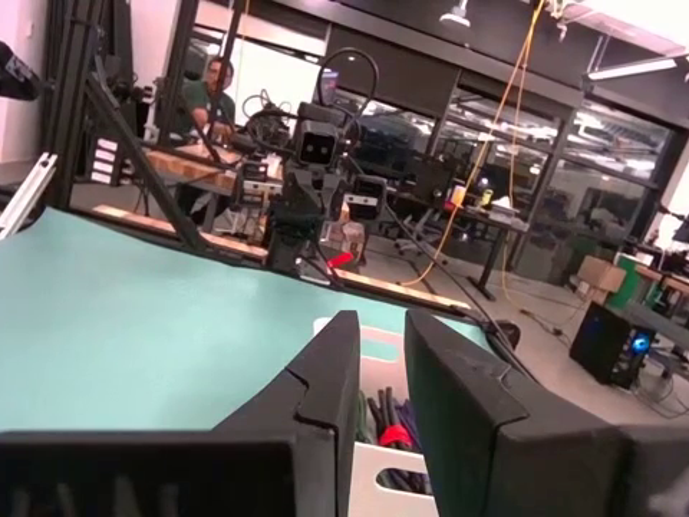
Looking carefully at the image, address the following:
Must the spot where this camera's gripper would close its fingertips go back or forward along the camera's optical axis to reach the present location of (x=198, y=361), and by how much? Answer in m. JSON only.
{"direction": "forward", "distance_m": 0.356}

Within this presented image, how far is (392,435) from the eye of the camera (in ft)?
1.32

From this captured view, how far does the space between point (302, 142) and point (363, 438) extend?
1.167ft

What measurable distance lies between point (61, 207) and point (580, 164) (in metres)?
5.22

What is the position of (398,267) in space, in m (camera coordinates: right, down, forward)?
(0.528, 0.089, 4.574)

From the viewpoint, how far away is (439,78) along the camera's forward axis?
15.164ft

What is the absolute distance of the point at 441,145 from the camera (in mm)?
4783

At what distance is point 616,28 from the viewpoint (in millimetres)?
4438

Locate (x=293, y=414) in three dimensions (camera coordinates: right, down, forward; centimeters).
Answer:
(-0.7, 2.0, 6.1)

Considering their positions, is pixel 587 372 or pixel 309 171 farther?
pixel 587 372

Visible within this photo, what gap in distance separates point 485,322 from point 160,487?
80.8 cm

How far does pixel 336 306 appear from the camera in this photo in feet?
2.31

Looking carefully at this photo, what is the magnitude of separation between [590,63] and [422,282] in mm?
2854

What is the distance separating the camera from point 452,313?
827 mm

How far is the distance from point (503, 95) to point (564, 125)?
761 millimetres

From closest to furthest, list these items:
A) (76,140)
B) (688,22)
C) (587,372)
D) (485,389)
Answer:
(485,389), (76,140), (587,372), (688,22)

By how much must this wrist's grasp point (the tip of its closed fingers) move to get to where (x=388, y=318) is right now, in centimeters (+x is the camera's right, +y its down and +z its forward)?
(5.6, 7.3, 60.9)

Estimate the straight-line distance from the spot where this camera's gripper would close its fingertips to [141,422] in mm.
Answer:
323

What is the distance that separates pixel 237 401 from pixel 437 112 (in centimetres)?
467.8

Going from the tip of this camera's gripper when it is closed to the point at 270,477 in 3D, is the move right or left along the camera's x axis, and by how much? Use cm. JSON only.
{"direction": "left", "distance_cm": 1.7}

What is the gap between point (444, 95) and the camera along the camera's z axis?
4.66 m

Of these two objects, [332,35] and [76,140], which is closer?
[76,140]

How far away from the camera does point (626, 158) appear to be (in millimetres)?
4931

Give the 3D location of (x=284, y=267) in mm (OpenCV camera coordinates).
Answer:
(-97, 15, 763)

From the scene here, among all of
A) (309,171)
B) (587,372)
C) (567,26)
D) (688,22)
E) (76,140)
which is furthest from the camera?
(567,26)

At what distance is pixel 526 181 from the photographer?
4.93 m

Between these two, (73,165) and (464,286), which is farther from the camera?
(464,286)
